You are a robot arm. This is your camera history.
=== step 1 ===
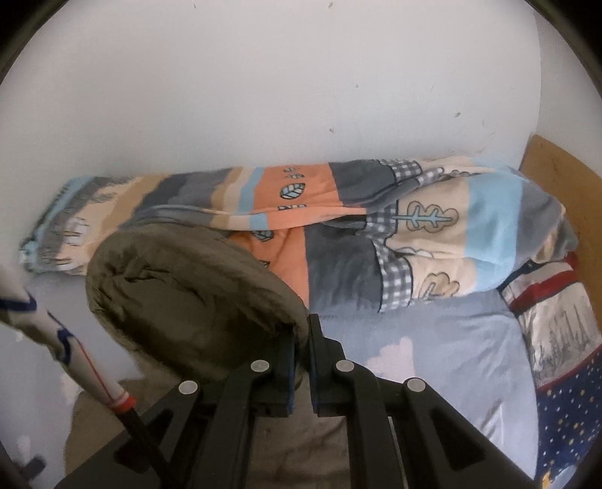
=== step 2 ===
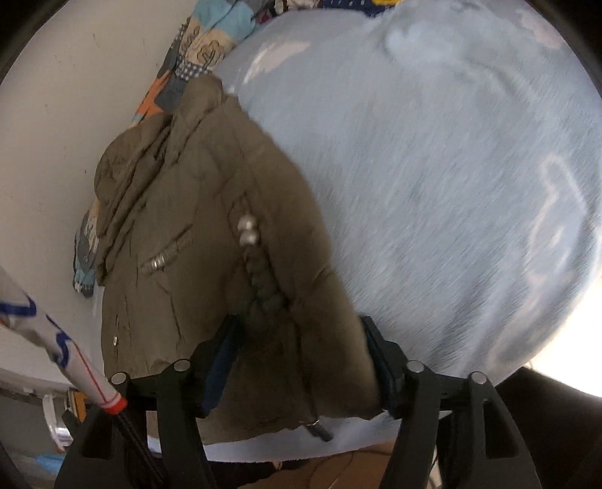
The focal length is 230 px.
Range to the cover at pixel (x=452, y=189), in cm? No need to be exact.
9
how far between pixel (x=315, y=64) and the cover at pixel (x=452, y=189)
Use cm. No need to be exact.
21
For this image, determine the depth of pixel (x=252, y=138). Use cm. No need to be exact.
14
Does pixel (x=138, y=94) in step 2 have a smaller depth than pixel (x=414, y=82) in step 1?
no
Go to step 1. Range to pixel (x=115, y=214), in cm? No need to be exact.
47
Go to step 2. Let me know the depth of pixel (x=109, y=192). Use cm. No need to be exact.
35
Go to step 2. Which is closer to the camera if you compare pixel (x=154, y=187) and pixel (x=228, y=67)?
pixel (x=154, y=187)
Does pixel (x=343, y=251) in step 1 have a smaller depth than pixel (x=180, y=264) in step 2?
no
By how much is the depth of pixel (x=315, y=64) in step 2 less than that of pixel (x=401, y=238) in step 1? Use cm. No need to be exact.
20
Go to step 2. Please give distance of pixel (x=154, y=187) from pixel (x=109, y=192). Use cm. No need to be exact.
19
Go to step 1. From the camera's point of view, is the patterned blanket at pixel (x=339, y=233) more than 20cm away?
yes
